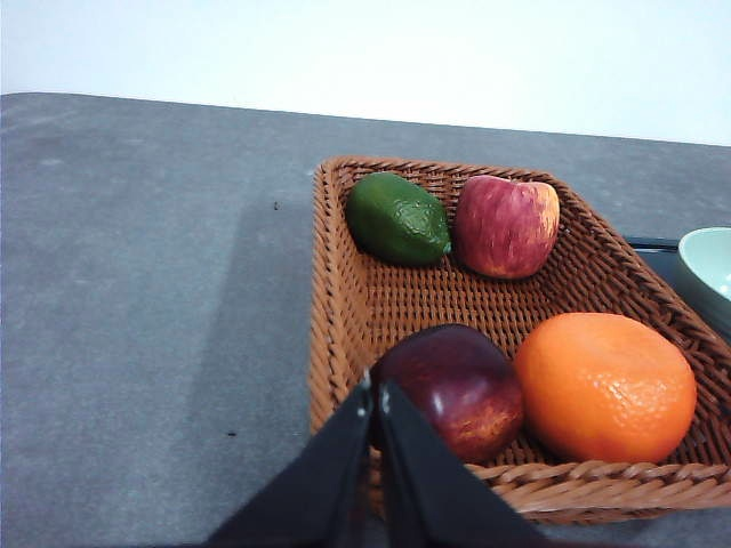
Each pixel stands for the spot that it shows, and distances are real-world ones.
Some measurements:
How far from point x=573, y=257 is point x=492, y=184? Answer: 3.0 inches
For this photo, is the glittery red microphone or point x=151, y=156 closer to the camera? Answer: can't see any glittery red microphone
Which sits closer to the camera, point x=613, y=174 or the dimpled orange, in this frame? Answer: the dimpled orange
